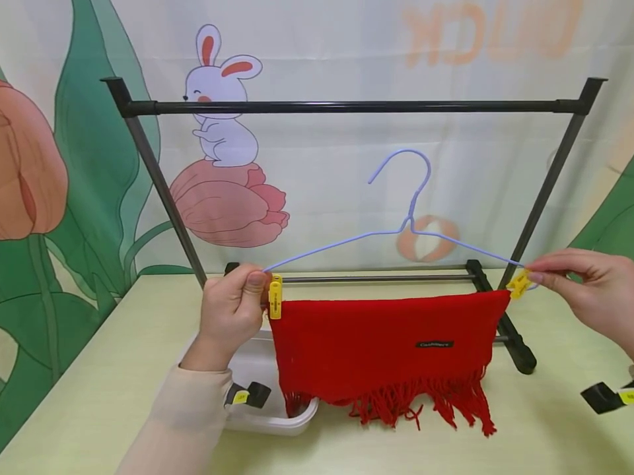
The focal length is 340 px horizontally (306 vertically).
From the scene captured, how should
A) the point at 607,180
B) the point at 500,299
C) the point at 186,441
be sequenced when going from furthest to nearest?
the point at 607,180, the point at 500,299, the point at 186,441

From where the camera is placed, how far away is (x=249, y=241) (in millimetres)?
791

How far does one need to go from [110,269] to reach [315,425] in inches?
22.20

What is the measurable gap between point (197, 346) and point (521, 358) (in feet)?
1.68

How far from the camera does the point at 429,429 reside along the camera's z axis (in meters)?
0.48

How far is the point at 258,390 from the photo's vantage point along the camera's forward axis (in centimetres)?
40.9

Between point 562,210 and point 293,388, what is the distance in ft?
2.11

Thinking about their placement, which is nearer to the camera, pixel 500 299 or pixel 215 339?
pixel 215 339

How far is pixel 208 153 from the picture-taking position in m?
0.66

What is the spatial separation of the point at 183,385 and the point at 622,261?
18.22 inches

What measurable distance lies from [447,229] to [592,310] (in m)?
0.44

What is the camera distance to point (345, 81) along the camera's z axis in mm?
551

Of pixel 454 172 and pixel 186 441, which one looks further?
pixel 454 172

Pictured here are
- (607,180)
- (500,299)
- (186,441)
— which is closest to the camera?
(186,441)

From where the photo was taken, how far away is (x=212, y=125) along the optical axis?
61.8cm

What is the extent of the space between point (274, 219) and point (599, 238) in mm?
654

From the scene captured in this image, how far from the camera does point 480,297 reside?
1.410 feet

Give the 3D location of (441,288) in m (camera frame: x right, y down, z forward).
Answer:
(0.265, 0.121, 0.700)

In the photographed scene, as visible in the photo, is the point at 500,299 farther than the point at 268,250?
No

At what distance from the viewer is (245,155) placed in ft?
2.12

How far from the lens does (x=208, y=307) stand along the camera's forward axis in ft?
1.21

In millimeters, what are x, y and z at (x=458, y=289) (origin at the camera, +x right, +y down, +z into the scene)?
(302, 123, 698)

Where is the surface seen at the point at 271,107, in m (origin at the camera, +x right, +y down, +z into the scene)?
(-0.076, -0.243, 0.587)
